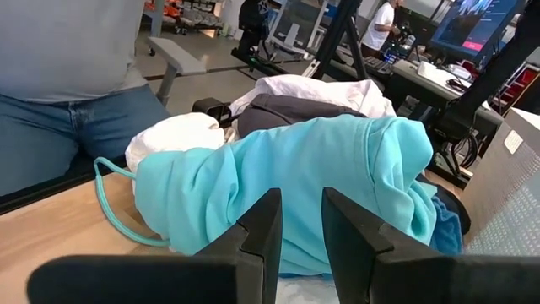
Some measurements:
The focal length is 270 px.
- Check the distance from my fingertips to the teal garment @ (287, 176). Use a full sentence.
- Right now, the teal garment @ (287, 176) is 9.7 cm from the gripper tips.
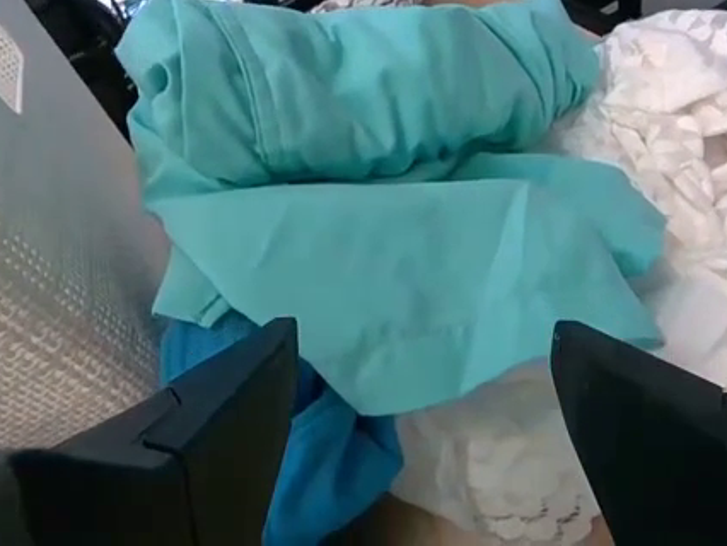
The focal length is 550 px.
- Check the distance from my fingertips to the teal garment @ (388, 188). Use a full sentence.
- Right now, the teal garment is 10.7 cm from the gripper tips.
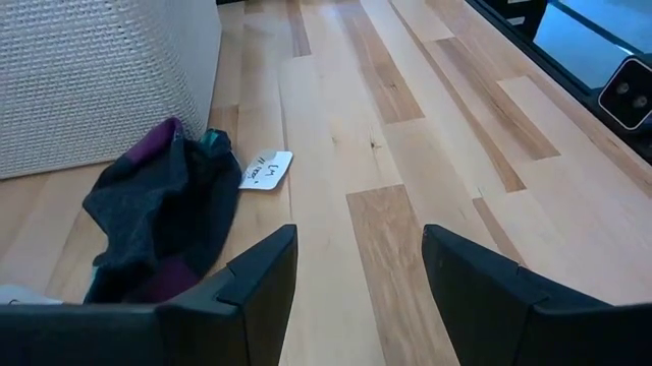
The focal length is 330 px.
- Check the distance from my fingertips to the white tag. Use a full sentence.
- Right now, the white tag is 18.3 cm from the gripper tips.
